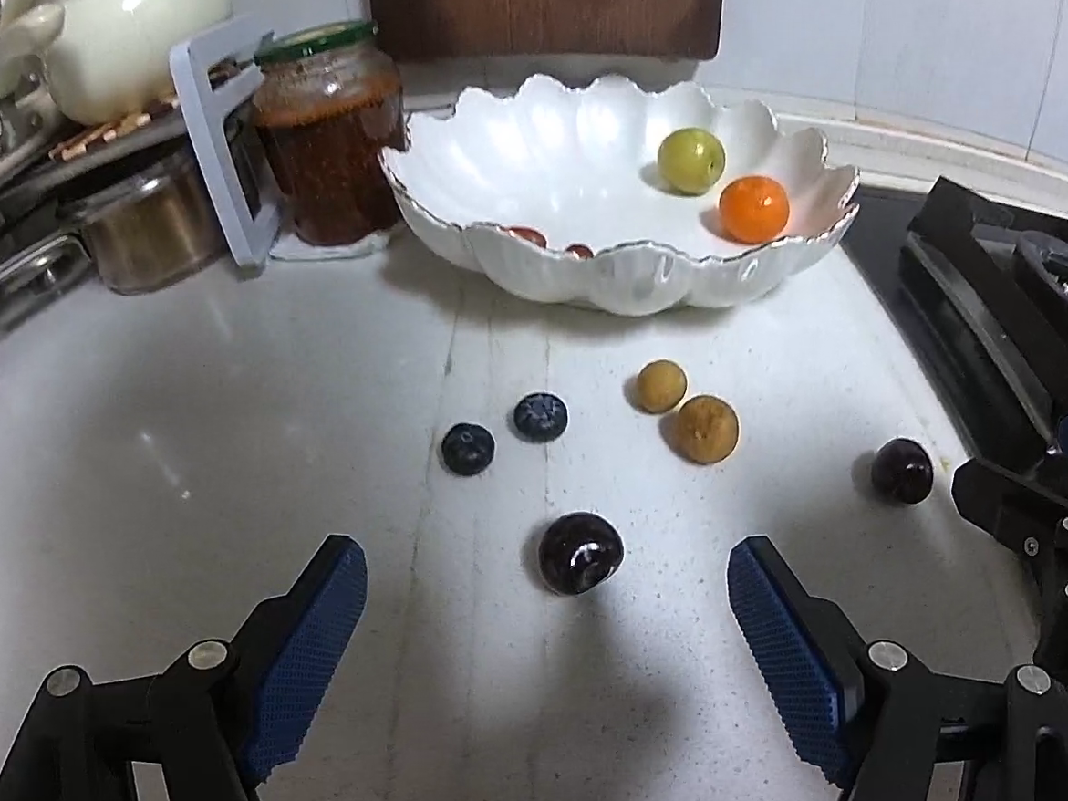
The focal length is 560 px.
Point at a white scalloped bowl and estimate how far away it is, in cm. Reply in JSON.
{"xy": [560, 162], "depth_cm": 40.2}
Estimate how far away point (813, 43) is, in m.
0.377
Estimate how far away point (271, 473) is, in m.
0.230
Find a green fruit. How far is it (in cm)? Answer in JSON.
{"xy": [691, 159], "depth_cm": 34.9}
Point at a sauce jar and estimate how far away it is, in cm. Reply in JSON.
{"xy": [326, 105], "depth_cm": 28.4}
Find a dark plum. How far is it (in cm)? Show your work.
Position in the image: (580, 549)
Edge pixels: (542, 575), (614, 528)
Span in pixels = √((614 - 542)² + (575 - 528)²) = 86 px
Actual span ≈ 2.9 cm
Depth = focal length × actual span / span in pixels = 560 × 2.9 / 86 = 18.9 cm
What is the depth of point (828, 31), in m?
0.366
